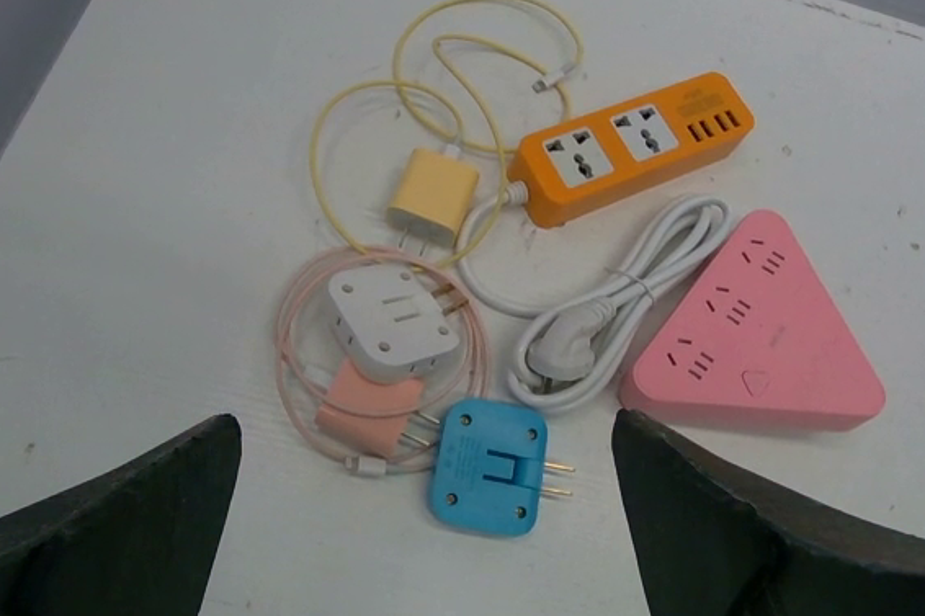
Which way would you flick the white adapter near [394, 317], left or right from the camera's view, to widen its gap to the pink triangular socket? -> Left
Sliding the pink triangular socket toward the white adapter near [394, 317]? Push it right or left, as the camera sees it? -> Left
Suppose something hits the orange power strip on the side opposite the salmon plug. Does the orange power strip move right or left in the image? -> Left
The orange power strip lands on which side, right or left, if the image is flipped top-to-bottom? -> Right
